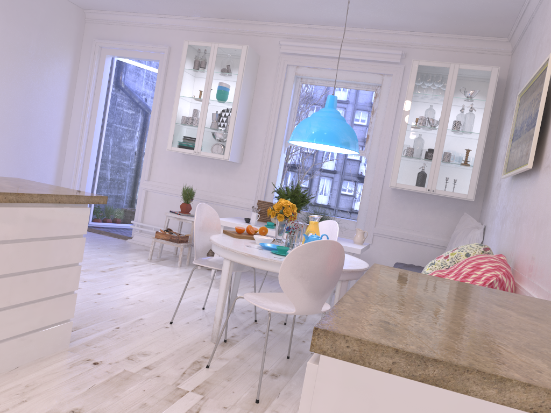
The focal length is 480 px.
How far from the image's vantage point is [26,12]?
558 cm

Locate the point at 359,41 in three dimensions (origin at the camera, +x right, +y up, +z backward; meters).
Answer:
(0.94, 1.85, -5.36)

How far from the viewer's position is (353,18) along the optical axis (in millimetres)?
5028

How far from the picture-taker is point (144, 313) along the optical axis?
134 inches

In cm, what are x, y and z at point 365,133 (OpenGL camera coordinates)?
(103, 85, -549)

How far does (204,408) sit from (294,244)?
1.44 metres

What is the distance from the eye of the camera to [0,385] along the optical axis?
6.87 feet

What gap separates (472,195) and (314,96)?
2.15 meters

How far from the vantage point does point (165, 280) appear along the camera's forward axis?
14.7ft

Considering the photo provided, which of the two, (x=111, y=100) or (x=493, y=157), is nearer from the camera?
(x=493, y=157)

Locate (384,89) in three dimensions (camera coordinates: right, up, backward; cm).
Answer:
(121, 130, -532)

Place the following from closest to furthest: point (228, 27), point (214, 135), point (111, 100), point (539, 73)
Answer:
point (539, 73) < point (214, 135) < point (228, 27) < point (111, 100)

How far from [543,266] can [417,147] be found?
278 cm

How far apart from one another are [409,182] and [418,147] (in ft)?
1.17

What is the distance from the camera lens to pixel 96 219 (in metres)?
6.82

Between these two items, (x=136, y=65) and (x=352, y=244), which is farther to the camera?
(x=136, y=65)

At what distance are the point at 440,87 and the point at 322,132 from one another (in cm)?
194

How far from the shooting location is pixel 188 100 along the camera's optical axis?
5567 mm

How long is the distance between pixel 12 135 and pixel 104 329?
380 centimetres

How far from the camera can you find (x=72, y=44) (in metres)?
6.34

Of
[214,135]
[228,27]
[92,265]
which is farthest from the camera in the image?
[228,27]

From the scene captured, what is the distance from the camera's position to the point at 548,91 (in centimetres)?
278

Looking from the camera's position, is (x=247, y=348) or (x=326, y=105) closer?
(x=247, y=348)
